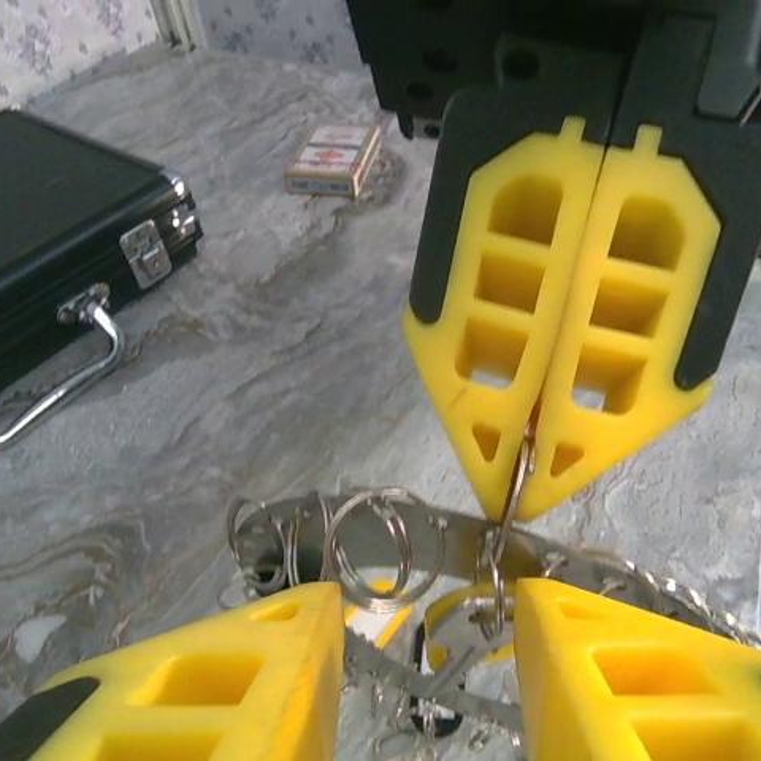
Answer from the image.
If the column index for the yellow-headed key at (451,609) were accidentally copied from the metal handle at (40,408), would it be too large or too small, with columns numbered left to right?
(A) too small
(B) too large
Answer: A
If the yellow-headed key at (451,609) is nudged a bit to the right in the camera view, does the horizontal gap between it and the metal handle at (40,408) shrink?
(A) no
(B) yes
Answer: A
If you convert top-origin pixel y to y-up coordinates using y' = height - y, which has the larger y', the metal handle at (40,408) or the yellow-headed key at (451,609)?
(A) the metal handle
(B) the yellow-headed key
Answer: A
